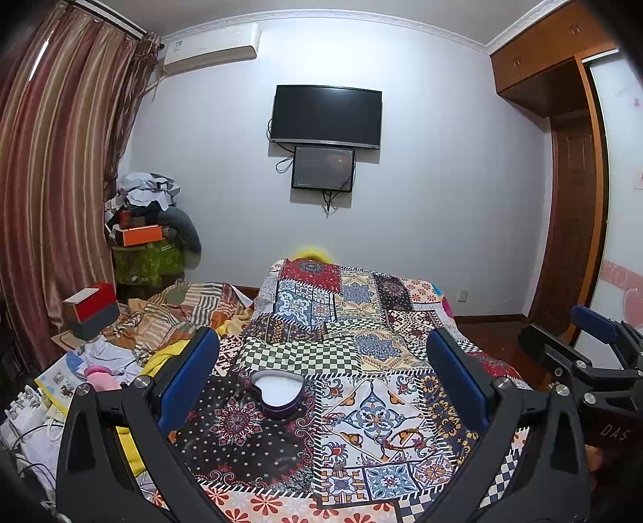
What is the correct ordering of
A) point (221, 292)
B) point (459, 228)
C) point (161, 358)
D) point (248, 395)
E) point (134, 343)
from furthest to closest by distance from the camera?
point (459, 228), point (221, 292), point (134, 343), point (161, 358), point (248, 395)

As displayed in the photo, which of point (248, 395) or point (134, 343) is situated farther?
point (134, 343)

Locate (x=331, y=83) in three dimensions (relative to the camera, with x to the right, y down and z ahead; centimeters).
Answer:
(6.2, -124.6, 143.2)

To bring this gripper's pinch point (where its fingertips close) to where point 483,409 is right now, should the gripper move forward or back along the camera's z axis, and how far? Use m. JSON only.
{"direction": "back", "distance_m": 0.074}

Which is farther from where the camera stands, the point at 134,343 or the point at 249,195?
the point at 249,195

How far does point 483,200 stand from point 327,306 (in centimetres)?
157.0

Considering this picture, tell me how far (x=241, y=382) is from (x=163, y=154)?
194.2 centimetres

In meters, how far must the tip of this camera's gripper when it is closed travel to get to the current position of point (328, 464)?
0.285

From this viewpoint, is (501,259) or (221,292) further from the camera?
(501,259)

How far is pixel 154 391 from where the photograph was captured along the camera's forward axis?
60 mm

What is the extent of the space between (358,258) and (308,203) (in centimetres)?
52.1

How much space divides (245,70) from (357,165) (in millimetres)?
1163

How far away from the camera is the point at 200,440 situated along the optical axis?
28.9cm

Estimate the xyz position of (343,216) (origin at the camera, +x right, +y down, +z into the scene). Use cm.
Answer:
(14.5, -29.2, 167.2)

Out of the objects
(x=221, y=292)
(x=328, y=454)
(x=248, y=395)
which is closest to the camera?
(x=328, y=454)

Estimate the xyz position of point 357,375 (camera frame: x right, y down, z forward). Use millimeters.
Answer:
(68, 230, 448)

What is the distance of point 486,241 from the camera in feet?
5.496

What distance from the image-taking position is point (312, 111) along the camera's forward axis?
143.7 cm

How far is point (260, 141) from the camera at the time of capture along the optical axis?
5.094 feet

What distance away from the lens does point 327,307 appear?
2.813ft

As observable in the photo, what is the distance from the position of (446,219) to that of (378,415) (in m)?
1.621

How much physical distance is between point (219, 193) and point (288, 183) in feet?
1.714

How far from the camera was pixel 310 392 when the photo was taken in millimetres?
421

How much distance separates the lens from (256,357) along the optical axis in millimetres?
478

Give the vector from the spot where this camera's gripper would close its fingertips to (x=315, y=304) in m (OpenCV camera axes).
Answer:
(-0.026, 0.125, 0.726)

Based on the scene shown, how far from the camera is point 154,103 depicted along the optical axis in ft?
4.757

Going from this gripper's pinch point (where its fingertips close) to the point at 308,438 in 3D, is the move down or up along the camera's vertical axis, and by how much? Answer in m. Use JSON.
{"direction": "down", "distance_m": 0.242}
